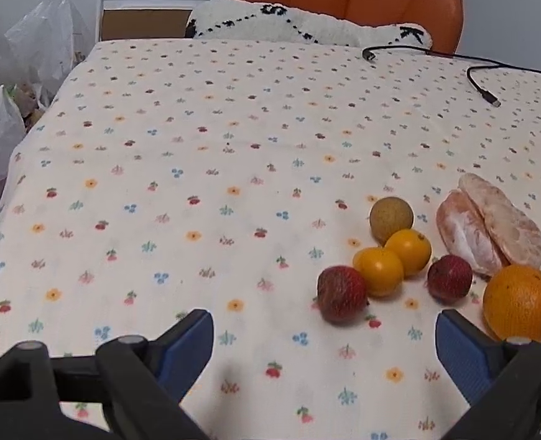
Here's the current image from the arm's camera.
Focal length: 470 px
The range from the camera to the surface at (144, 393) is 0.081 metres.
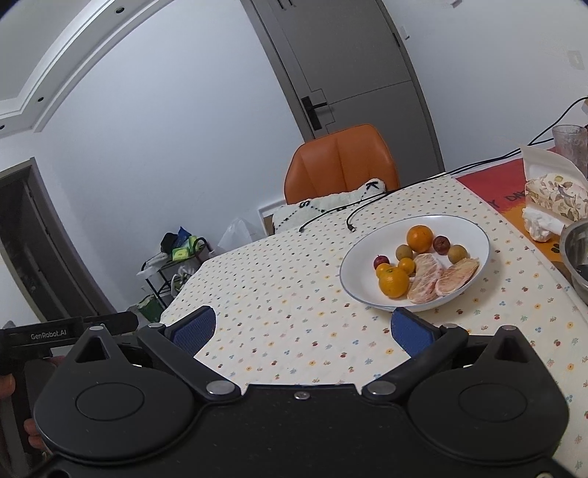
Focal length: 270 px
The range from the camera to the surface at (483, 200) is 0.435 metres.
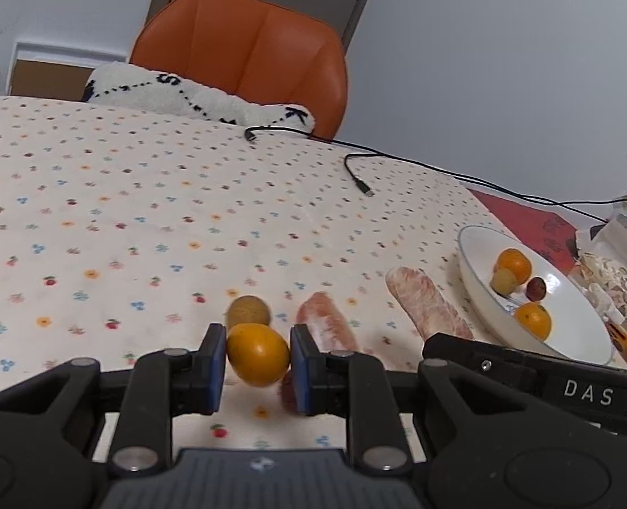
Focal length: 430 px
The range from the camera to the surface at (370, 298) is 0.323 metres.
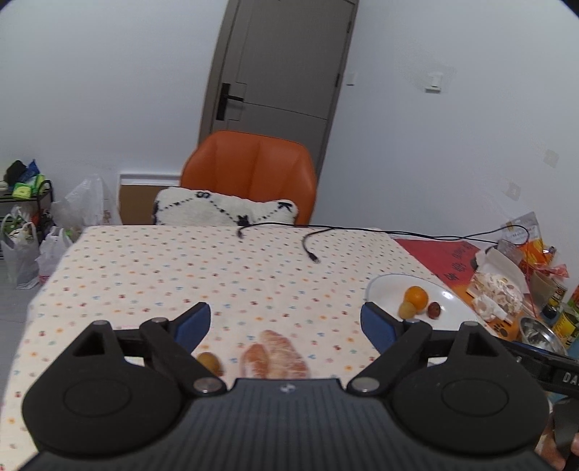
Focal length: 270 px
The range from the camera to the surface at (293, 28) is 1.340 metres.
